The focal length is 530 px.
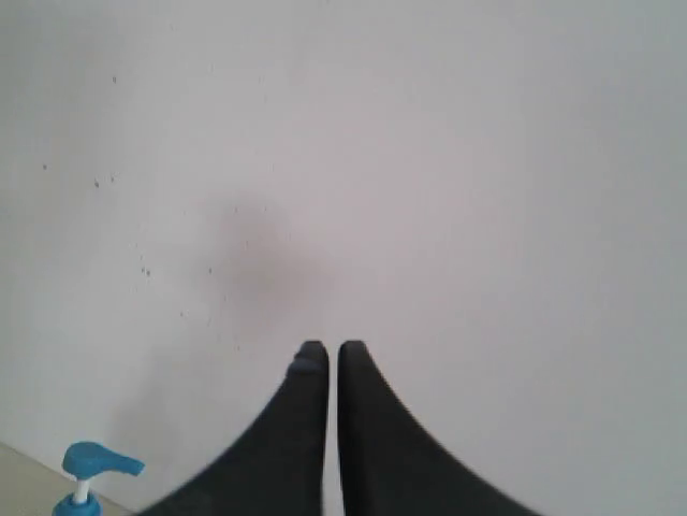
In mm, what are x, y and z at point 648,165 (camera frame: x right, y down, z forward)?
(258, -59, 450)

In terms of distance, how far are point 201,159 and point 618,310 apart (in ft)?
1.44

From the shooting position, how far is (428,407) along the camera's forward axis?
549 mm

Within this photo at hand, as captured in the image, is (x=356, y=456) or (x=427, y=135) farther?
(x=427, y=135)

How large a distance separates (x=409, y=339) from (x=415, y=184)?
0.16 m

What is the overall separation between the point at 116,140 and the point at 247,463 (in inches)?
23.80

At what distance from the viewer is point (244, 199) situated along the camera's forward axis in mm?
574

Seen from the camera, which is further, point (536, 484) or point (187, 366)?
point (187, 366)

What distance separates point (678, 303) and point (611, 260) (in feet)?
0.21

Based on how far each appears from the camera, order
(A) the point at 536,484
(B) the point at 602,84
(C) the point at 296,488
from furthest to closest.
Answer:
(A) the point at 536,484
(B) the point at 602,84
(C) the point at 296,488

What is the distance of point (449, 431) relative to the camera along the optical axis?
1.784 feet

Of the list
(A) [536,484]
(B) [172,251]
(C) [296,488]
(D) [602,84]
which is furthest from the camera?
(B) [172,251]

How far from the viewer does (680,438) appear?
477 mm

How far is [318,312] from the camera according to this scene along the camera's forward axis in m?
0.57

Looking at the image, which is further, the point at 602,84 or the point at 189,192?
the point at 189,192

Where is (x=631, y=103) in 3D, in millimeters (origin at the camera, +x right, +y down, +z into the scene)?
(241, -110, 445)

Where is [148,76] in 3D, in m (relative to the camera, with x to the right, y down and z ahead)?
(-0.208, -0.170, 0.572)

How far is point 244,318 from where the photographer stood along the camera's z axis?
60.5 centimetres

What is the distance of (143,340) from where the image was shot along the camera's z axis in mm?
650

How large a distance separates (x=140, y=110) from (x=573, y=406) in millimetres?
539

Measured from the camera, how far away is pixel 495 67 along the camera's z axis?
0.47 meters

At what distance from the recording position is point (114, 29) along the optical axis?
1.869 ft

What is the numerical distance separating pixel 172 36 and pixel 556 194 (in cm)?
41.2
